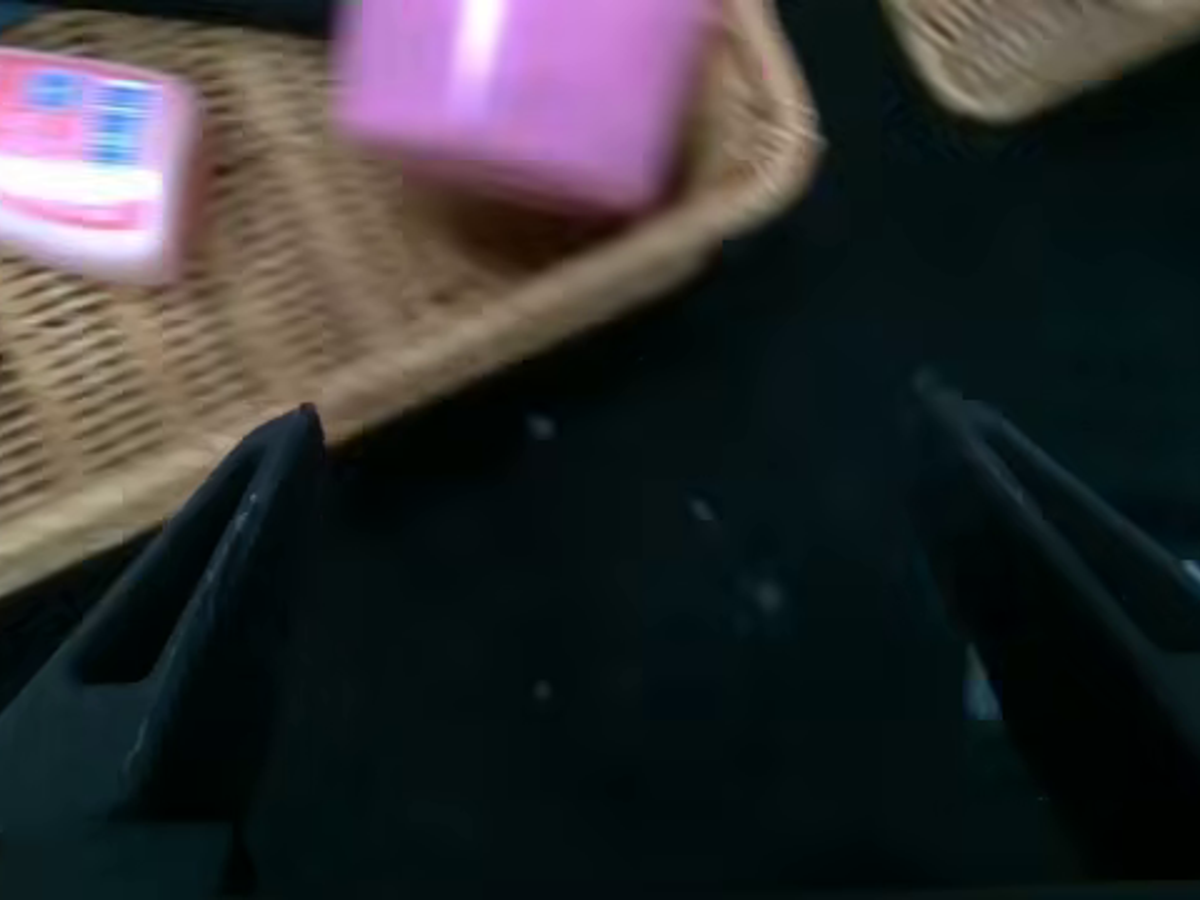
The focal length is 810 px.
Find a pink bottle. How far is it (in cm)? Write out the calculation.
Pixel: (521, 96)
Endpoints: (341, 106), (686, 106)
Apparent span = 686 - 341 = 345 px
Actual span ~ 8.2 cm
Depth = focal length * actual span / apparent span = 810 * 8.2 / 345 = 19.3 cm
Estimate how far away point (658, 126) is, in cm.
19.3
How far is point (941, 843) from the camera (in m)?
0.26
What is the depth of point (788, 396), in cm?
26.2
